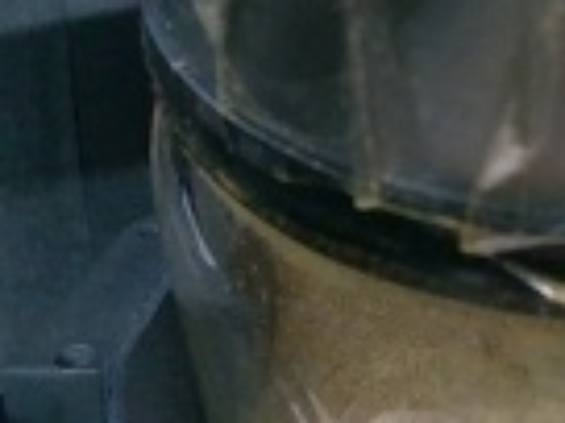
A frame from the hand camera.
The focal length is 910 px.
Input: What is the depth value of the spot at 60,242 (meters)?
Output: 0.173 metres.
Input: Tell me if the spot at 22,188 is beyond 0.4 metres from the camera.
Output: No.
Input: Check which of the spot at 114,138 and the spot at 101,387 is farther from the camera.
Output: The spot at 114,138.
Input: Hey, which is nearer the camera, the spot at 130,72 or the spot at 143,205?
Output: The spot at 143,205.
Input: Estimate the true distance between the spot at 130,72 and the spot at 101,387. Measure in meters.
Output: 0.146 metres.
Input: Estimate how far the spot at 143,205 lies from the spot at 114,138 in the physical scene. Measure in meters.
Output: 0.024 metres.
